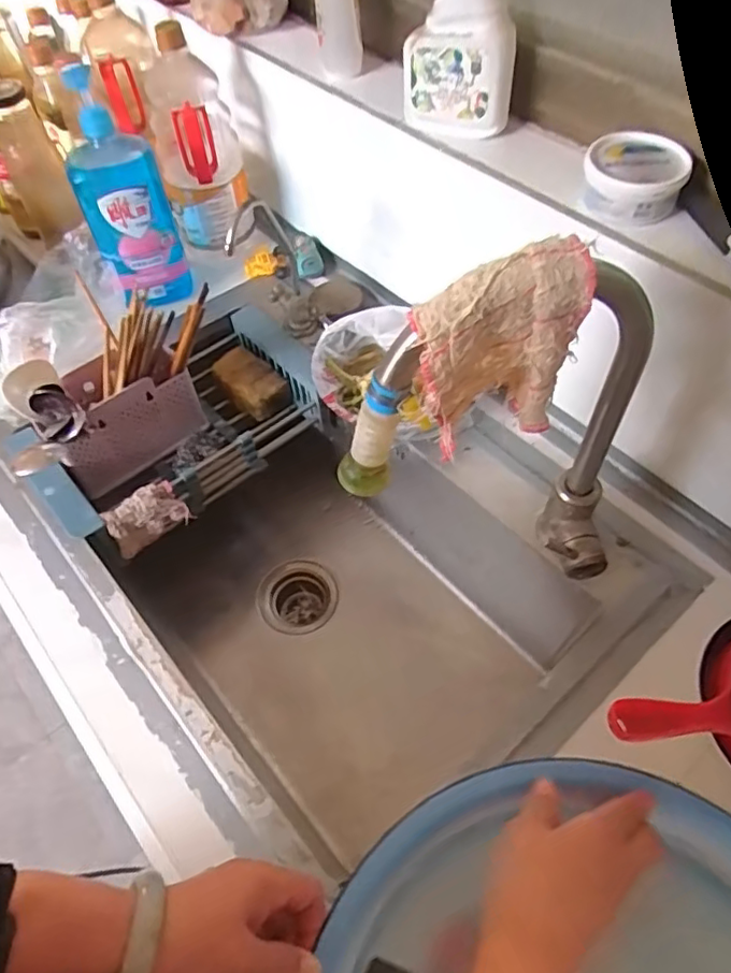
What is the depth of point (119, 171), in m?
0.779
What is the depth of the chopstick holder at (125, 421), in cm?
82.0
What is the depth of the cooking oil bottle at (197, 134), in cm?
87.7
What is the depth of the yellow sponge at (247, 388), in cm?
89.9
